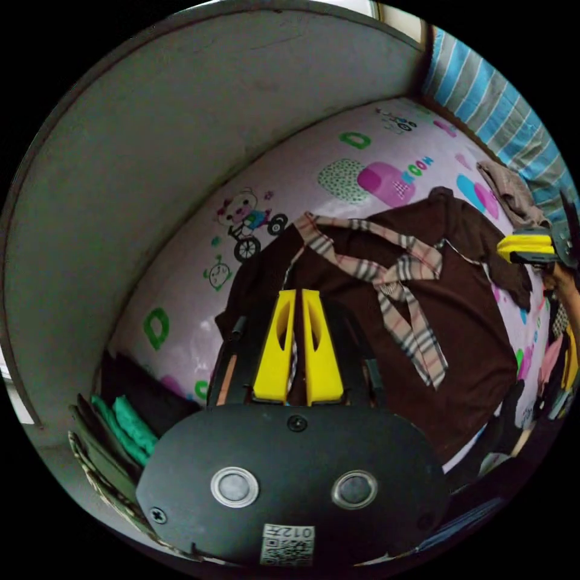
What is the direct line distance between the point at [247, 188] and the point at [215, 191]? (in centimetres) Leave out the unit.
10.3
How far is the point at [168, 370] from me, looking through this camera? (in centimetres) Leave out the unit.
33.2
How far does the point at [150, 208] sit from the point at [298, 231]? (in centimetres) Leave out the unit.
35.3
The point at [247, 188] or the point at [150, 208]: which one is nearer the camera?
point at [150, 208]
